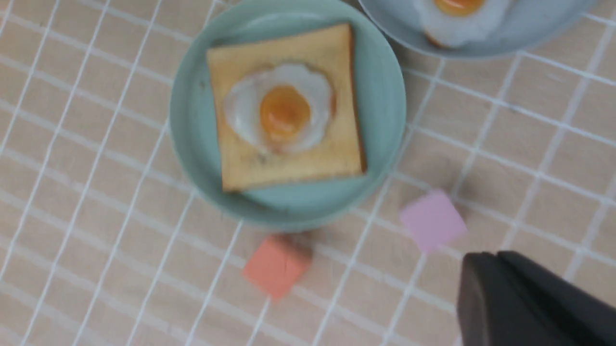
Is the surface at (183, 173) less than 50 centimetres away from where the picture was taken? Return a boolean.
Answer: True
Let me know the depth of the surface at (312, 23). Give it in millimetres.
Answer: About 349 millimetres
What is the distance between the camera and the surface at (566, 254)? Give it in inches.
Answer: About 12.4 inches
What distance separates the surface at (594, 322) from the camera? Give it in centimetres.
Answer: About 8.1 centimetres
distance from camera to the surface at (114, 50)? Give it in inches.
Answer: About 15.4 inches
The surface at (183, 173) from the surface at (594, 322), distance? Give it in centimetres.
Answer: About 33.9 centimetres
